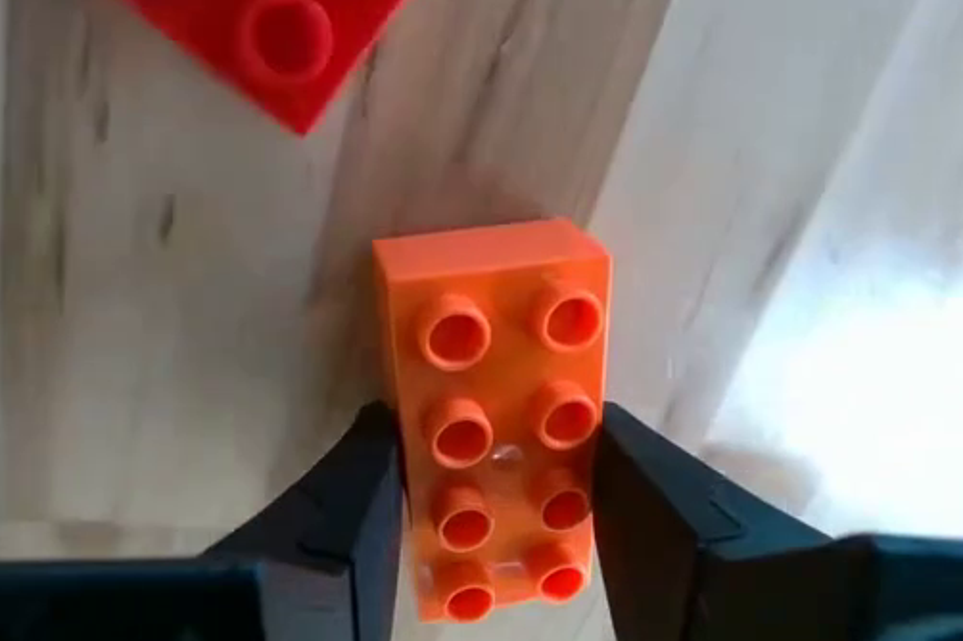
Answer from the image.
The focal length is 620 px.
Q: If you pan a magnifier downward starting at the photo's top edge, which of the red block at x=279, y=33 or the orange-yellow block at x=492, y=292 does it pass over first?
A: the red block
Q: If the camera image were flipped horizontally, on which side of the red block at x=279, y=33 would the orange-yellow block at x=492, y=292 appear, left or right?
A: left
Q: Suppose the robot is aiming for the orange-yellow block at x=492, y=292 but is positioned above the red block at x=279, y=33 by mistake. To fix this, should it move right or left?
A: right
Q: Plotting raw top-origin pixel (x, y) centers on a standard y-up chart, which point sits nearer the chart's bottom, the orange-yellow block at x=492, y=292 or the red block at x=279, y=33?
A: the red block
